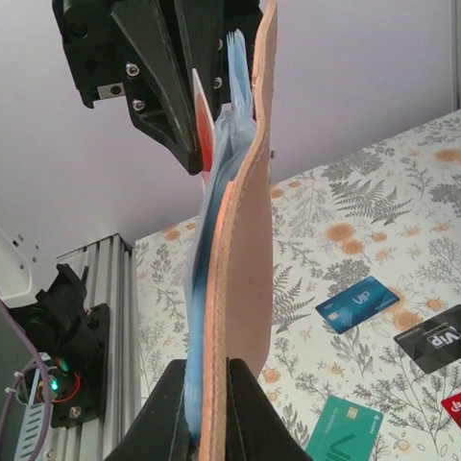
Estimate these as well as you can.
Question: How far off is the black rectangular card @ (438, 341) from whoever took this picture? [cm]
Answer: ~42 centimetres.

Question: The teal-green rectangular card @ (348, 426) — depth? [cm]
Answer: ~39 centimetres.

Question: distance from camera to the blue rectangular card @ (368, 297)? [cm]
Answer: ~50 centimetres.

